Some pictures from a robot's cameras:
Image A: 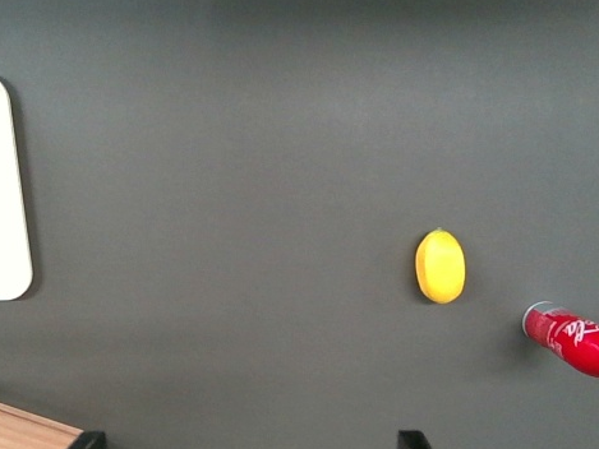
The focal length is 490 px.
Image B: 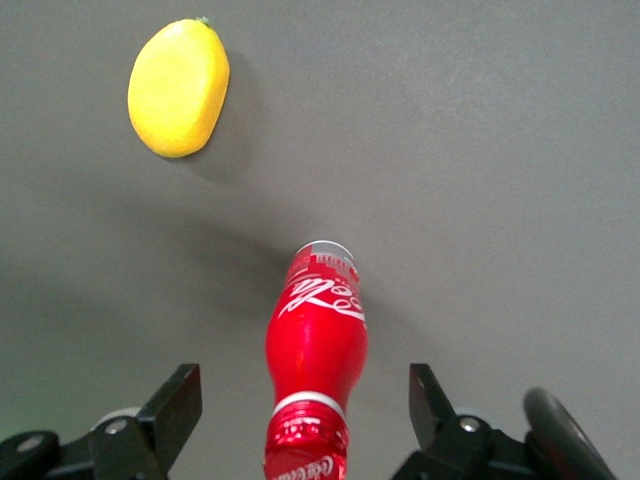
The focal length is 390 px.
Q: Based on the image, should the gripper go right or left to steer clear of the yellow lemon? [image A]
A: left
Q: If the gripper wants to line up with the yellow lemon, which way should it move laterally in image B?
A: left
